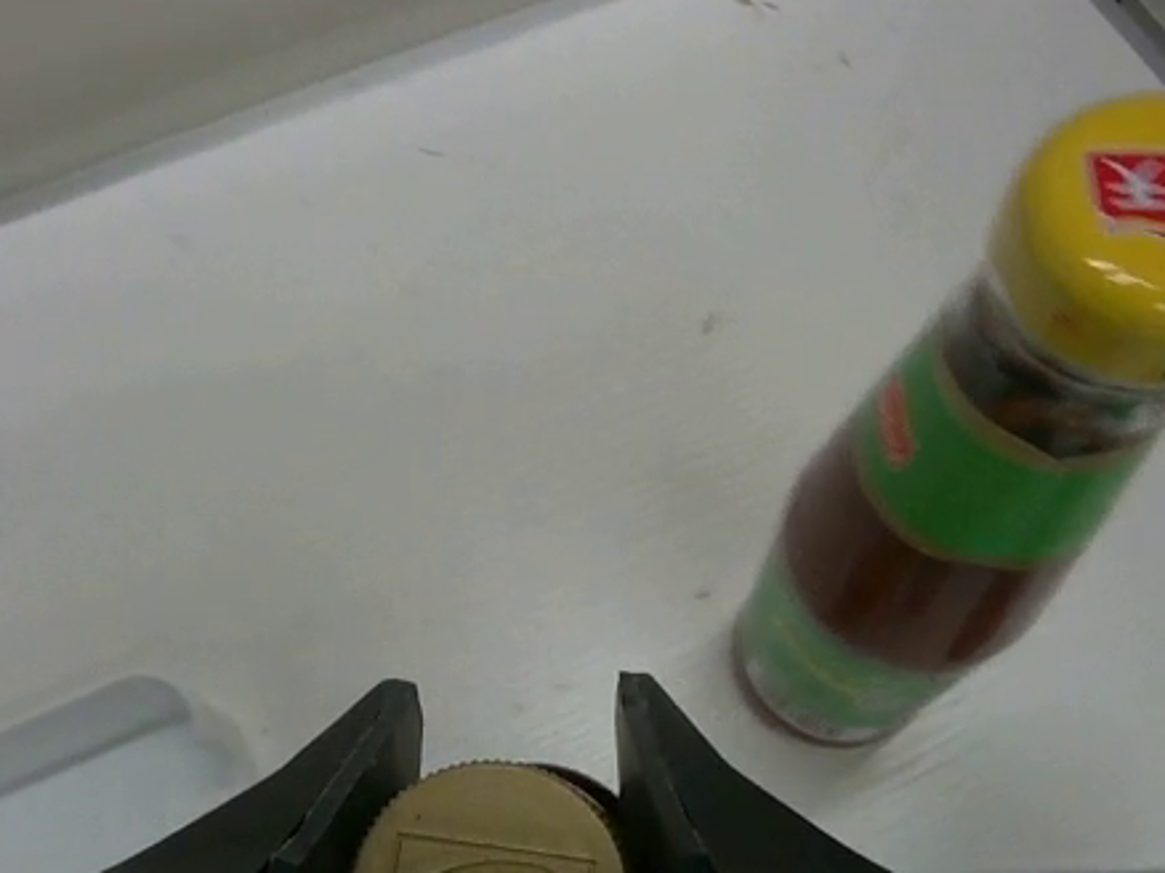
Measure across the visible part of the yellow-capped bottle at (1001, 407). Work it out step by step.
Physical size ~ 3.5 cm
Endpoints: (918, 338), (1114, 502)
Size in the image = sqrt((1114 - 918)**2 + (502 - 338)**2) = 256 px
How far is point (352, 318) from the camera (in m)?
0.339
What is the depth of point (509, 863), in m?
0.094
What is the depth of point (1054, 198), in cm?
11.5
